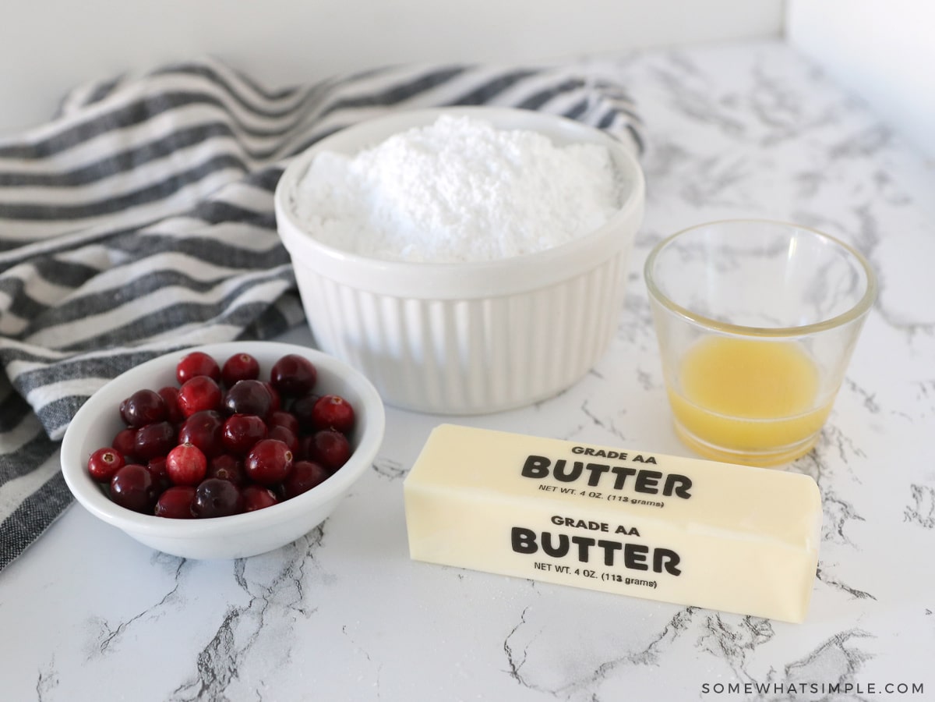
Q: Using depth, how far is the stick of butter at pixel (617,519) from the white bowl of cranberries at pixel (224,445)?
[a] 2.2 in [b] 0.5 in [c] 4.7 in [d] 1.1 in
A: c
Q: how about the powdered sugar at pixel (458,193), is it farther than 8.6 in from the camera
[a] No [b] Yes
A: b
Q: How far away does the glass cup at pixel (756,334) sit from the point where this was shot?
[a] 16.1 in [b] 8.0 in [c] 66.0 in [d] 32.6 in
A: a
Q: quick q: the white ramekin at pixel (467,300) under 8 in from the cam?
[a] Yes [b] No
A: b
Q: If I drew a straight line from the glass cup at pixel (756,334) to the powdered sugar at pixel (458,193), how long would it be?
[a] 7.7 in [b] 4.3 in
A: b
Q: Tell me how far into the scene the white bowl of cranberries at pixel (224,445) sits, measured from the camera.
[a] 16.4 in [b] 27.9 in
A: a
